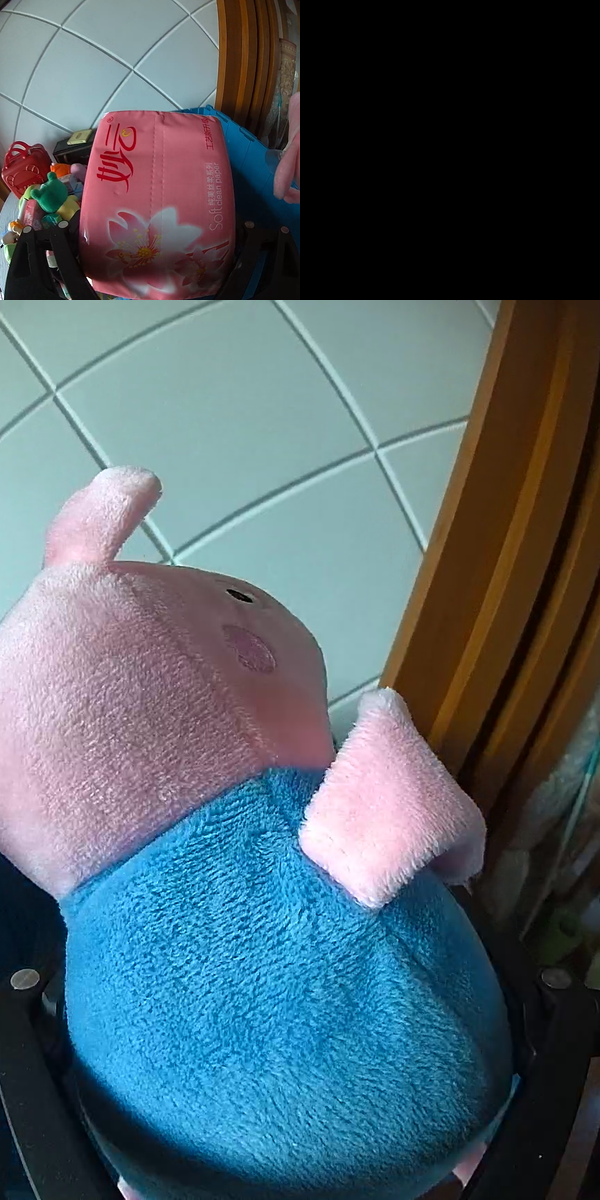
Does the spot at pixel (91, 109) sit beyond the 1000 mm mark from the camera? Format: JSON -> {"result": false}
Which is at a greater distance from the camera, the spot at pixel (194, 156) or the spot at pixel (209, 228)? Format: JSON -> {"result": "spot at pixel (194, 156)"}
I need to know if the tissue pack @ (158, 208) is closer than 100 mm to the camera. Format: JSON -> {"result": true}
distance from camera to the spot at pixel (102, 55) in mm? Format: JSON -> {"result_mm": 454}
